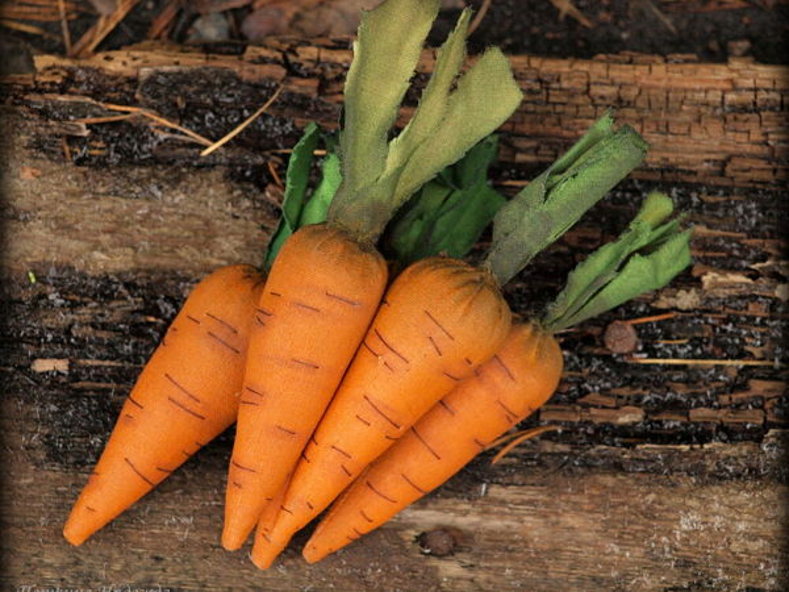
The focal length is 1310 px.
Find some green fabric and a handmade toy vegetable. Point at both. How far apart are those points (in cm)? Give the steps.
Green fabric: pixel (562, 195), depth ≈ 48.9 cm
Handmade toy vegetable: pixel (442, 328), depth ≈ 47.9 cm
Difference in the image plane ≈ 6.7 cm
Depth difference = 48.9 − 47.9 = 1.0 cm
Straight-line distance = √(difference in the image plane² + depth difference²) = √(6.7² + 1.0²) = 6.8 cm
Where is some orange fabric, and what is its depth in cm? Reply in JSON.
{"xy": [296, 361], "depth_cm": 48.4}
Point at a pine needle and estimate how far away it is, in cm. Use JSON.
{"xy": [242, 124], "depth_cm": 55.8}
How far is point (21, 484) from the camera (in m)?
0.546
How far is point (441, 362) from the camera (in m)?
0.483
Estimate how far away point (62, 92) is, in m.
0.557
